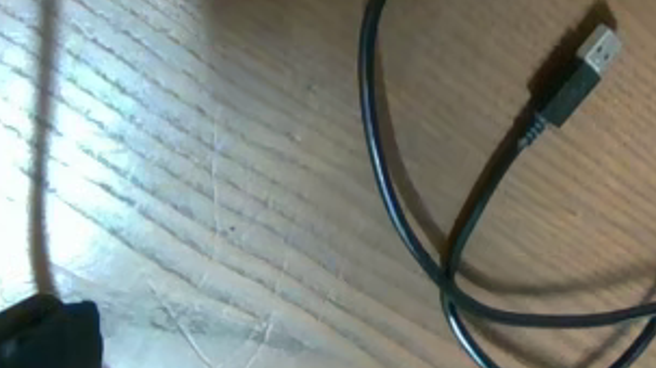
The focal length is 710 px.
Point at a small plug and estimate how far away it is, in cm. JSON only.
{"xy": [598, 53], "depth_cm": 22.1}
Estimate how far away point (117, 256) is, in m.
0.201
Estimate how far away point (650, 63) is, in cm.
23.1
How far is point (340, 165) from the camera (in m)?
0.212
